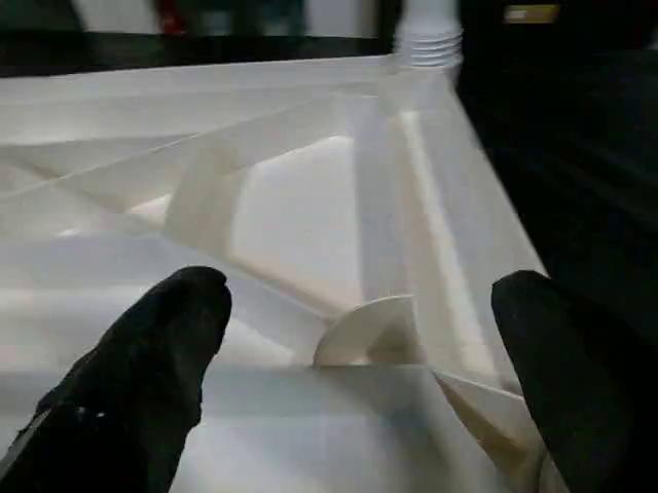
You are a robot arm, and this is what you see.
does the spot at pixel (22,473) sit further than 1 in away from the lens yes
